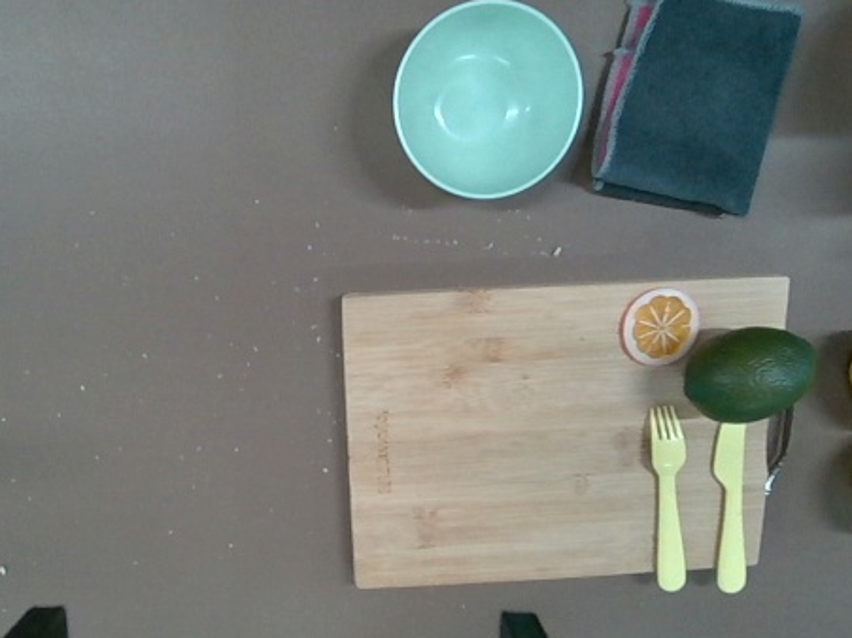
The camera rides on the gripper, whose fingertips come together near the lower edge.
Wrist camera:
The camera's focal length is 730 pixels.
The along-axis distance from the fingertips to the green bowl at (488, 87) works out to 14.1 in.
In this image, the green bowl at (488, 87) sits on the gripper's right.
